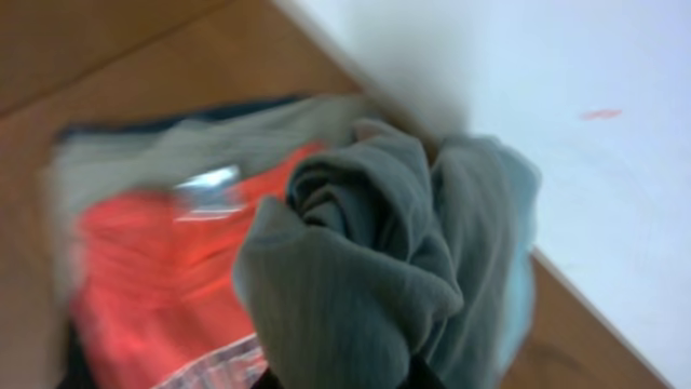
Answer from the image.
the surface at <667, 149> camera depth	24.8 cm
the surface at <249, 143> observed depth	34.2 cm
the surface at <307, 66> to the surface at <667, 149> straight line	33.8 cm
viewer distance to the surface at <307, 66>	40.5 cm
